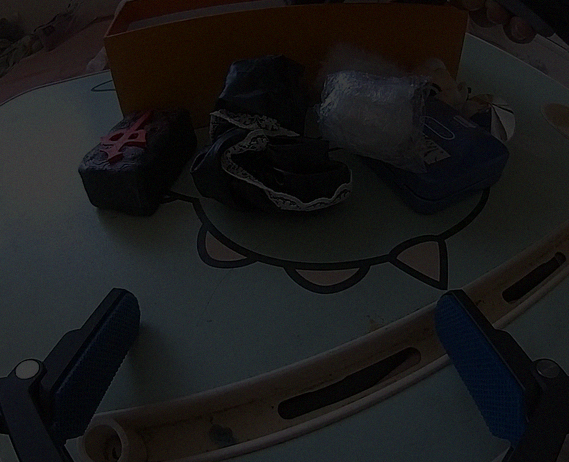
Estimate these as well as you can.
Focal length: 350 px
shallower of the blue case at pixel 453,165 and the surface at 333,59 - The blue case at pixel 453,165.
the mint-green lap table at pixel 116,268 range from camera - 128 mm.
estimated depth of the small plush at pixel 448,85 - 178 mm.
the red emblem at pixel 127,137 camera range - 140 mm.
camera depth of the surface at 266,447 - 85 mm.
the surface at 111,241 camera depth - 137 mm.
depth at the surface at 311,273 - 126 mm.
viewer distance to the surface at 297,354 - 106 mm.
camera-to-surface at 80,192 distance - 159 mm.
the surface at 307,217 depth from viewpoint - 144 mm.
